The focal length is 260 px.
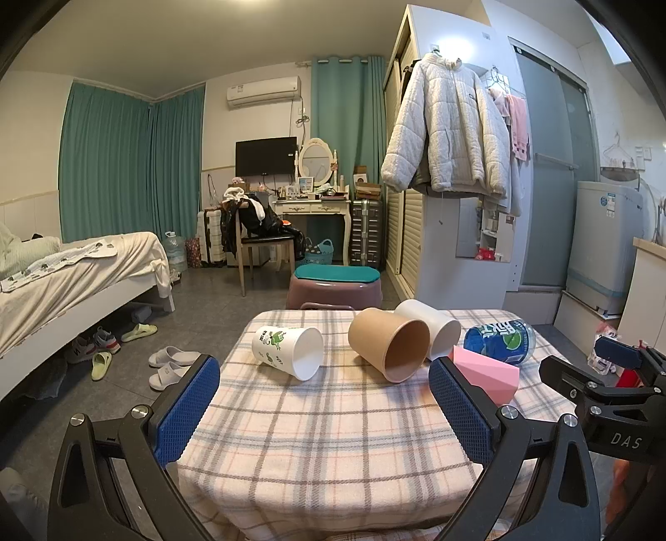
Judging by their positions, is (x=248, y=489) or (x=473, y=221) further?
(x=473, y=221)

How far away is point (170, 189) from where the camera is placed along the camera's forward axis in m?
2.912

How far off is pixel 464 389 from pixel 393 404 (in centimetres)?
22.6

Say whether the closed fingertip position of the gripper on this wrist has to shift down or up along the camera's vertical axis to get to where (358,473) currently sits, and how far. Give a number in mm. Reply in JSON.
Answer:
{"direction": "down", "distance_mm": 140}

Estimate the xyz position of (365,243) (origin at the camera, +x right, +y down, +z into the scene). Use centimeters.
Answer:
(39.8, -39.7, 240.0)

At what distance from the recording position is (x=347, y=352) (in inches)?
15.22

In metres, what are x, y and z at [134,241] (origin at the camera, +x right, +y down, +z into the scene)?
(-1.153, -0.267, 1.236)

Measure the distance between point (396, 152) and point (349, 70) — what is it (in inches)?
89.39

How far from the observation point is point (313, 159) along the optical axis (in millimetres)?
2520

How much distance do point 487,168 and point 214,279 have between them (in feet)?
7.771

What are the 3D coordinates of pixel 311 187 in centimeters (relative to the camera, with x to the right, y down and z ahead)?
(-12.4, -102.5, 256.1)

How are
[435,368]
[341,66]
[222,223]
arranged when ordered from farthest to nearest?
[341,66]
[222,223]
[435,368]

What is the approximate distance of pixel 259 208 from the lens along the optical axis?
1.818 m

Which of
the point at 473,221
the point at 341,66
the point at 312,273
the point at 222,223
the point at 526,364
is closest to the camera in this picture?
the point at 526,364

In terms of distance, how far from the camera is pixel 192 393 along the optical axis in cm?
8.1

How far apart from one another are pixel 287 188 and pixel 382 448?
2694mm

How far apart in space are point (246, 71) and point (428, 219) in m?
2.966

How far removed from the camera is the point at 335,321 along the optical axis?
0.483 metres

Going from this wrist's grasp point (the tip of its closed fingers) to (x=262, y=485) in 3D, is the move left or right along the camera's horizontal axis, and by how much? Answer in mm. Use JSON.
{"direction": "left", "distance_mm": 55}

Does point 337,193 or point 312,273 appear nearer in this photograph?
point 312,273

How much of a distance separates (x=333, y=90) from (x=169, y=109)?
2.329 m

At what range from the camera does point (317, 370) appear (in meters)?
0.347

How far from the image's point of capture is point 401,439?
0.739ft

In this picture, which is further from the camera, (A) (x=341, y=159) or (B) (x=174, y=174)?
(B) (x=174, y=174)

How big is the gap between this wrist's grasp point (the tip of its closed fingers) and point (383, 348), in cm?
17.3

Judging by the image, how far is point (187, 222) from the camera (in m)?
3.015

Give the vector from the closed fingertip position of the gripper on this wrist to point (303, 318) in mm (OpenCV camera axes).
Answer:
(-38, 31, 361)
